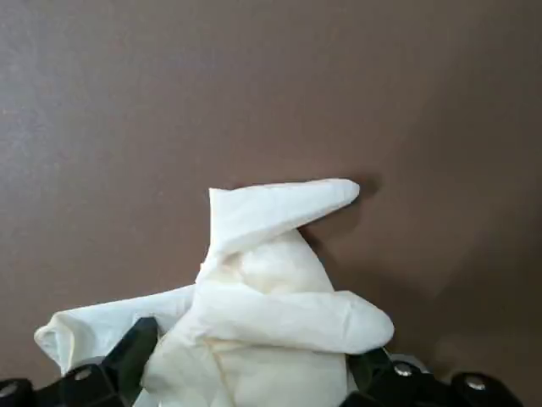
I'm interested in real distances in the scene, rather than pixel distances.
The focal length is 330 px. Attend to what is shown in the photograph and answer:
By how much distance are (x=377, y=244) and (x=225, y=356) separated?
7.2cm

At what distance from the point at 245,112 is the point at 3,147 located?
9.4 centimetres

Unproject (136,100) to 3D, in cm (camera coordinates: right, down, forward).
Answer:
(-4.9, -3.8, 11.8)

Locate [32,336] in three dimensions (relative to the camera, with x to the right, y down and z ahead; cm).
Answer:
(-11.2, 6.2, 15.3)

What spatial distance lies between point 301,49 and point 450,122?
5.9 centimetres

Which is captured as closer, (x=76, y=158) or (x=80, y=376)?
(x=80, y=376)

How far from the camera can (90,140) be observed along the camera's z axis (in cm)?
12.3

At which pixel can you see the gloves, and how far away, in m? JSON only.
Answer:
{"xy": [271, 298], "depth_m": 0.114}

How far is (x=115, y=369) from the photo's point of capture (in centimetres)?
10.6

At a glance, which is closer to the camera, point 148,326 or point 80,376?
point 80,376

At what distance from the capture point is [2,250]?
0.456 feet

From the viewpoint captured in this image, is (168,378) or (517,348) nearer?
(168,378)

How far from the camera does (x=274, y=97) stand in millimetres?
116

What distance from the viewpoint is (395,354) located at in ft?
0.362

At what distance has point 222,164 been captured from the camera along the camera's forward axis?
0.124 meters

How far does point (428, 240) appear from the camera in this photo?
13.0cm

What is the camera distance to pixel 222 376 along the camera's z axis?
0.118m

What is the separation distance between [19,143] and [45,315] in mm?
78
